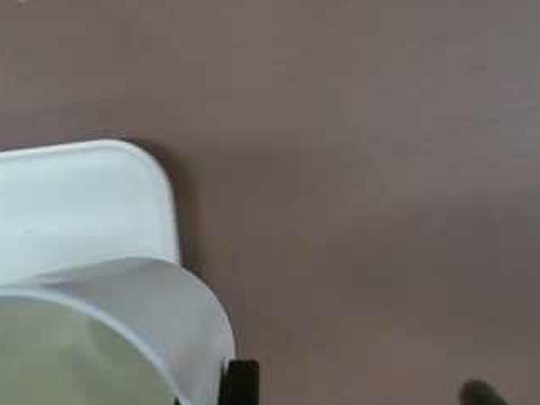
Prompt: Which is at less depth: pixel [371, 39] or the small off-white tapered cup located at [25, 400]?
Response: The small off-white tapered cup located at [25, 400] is closer to the camera.

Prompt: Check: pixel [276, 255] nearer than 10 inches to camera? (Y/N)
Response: N

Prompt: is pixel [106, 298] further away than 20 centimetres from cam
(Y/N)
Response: N

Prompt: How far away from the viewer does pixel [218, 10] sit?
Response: That's 0.330 metres.

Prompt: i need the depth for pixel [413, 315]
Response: 0.334 metres from the camera.

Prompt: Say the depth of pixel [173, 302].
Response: 0.163 metres from the camera.

